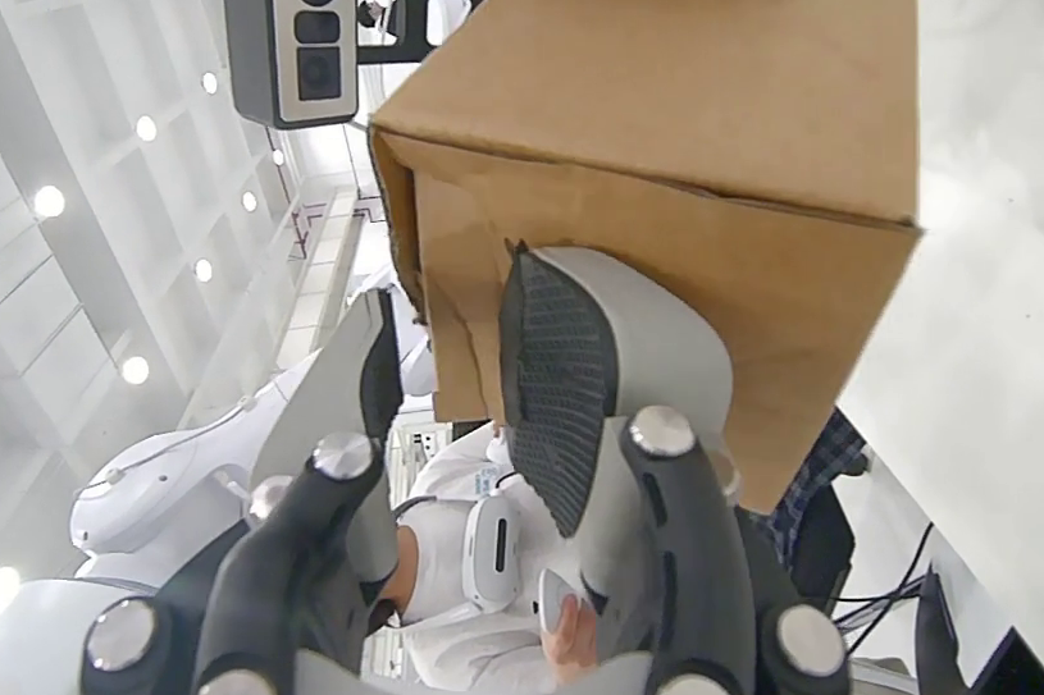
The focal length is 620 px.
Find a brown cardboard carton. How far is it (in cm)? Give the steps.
Position in the image: (715, 132)
Opposite edges: (389, 215), (909, 251)
Apparent size = √((909 - 389)² + (251 - 215)²) = 521 px
Physical size ≈ 9.2 cm
Depth = focal length · physical size / apparent size = 620 · 9.2 / 521 = 10.9 cm
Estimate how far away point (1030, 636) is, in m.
0.249
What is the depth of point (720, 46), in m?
0.117
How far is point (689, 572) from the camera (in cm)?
6.7
